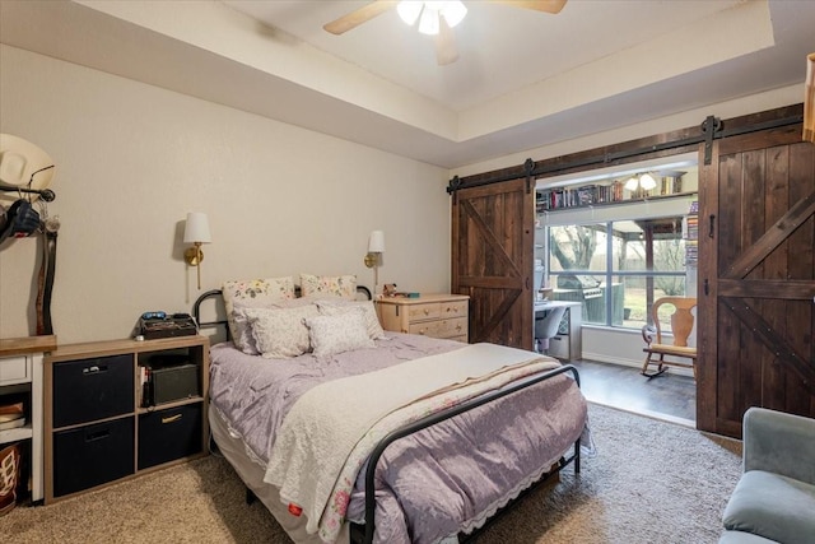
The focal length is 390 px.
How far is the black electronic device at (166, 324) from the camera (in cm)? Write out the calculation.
Endpoints: (135, 326), (198, 326)
Actual size ≈ 42.6 cm
Apparent size = 198 - 135 = 63 px
Distance from the camera = focal length * actual size / apparent size = 390 * 42.6 / 63 = 263.7 cm
